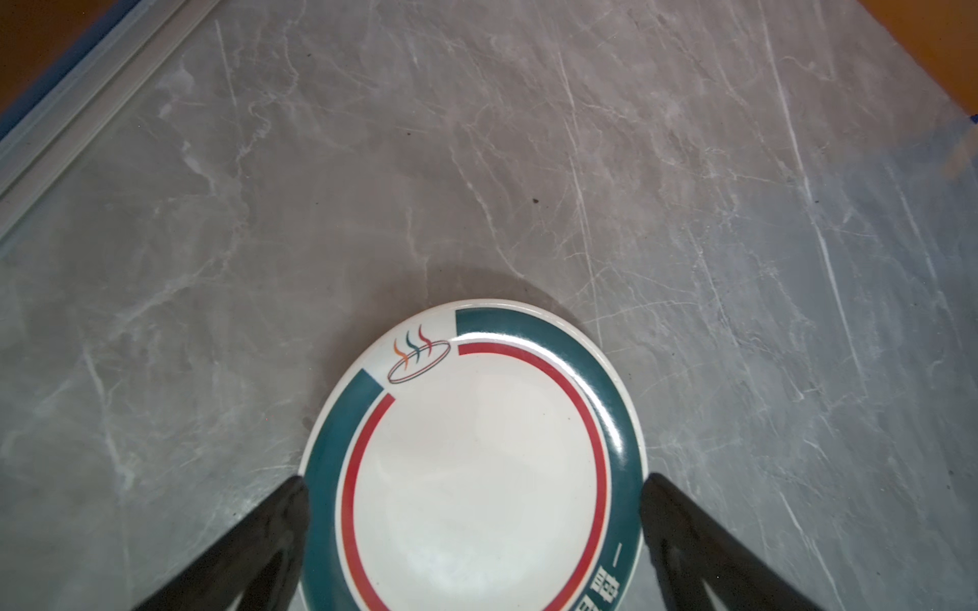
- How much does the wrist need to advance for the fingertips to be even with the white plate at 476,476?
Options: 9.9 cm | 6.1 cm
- 6.1 cm
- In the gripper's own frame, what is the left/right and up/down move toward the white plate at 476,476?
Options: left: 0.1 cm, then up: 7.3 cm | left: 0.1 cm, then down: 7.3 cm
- left: 0.1 cm, then down: 7.3 cm
